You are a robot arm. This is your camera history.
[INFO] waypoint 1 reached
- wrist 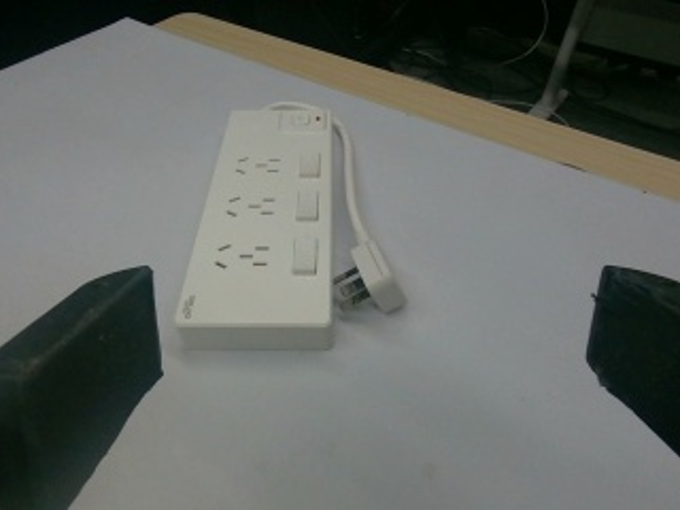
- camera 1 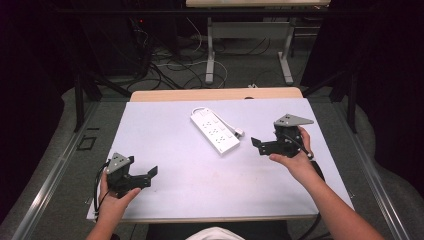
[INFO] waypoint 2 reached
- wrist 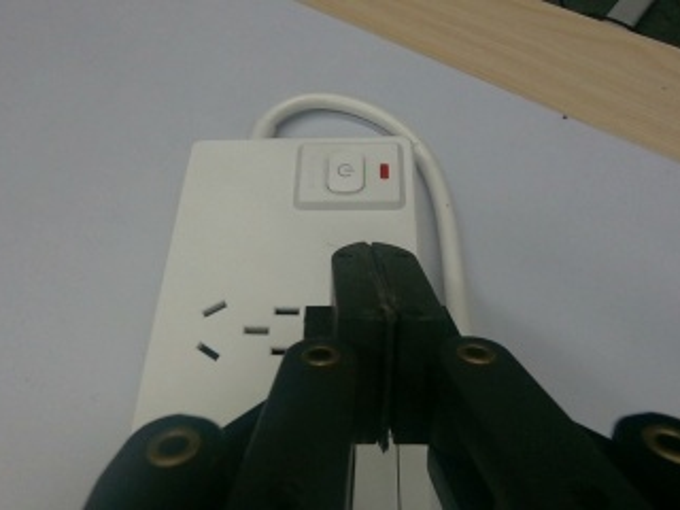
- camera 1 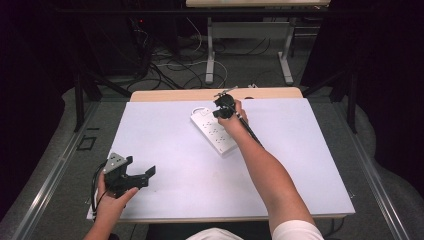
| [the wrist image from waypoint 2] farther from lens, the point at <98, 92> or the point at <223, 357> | point at <98, 92> |
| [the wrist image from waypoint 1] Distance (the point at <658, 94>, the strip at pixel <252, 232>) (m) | 2.05 |
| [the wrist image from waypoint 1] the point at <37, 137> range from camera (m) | 0.40 |
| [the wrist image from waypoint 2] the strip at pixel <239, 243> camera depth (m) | 0.16 |
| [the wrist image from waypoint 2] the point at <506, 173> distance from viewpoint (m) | 0.19 |
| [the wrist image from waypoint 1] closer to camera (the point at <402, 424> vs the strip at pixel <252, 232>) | point at <402, 424> |
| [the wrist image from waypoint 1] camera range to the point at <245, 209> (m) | 0.31 |
